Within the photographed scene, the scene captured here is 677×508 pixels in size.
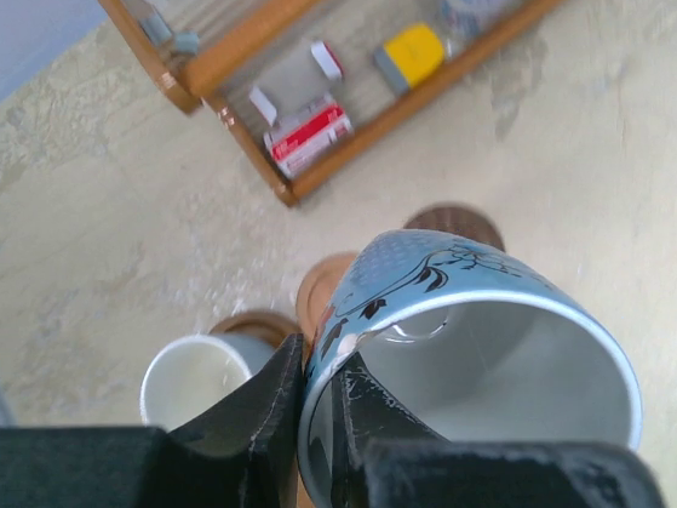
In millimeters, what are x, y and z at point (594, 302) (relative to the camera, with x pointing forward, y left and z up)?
(369, -204, -39)

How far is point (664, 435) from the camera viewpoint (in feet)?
1.144

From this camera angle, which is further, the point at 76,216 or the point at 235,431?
the point at 76,216

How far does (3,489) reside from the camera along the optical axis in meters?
0.031

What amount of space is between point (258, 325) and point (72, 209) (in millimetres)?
233

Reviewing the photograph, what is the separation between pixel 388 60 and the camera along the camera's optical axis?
395 millimetres

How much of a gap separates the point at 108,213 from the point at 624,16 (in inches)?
19.50

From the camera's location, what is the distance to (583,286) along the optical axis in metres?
0.371

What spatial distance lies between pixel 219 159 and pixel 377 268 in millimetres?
347

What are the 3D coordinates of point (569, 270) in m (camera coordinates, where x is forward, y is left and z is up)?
(0.375, -0.187, -0.014)

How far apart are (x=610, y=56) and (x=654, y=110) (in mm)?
57

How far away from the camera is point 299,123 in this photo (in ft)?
1.295

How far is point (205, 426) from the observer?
77 mm

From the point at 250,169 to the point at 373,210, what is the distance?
123 millimetres

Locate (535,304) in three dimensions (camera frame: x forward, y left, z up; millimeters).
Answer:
(100, -42, -11)

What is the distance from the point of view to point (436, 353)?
0.188 m

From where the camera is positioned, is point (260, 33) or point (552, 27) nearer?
point (260, 33)

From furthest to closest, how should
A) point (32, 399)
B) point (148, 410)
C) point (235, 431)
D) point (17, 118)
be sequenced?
point (17, 118)
point (32, 399)
point (148, 410)
point (235, 431)

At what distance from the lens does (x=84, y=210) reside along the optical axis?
1.546 ft

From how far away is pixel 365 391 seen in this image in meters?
0.095

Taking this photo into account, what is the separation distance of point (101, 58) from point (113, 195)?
0.145 m

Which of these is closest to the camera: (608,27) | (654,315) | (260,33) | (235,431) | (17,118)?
(235,431)
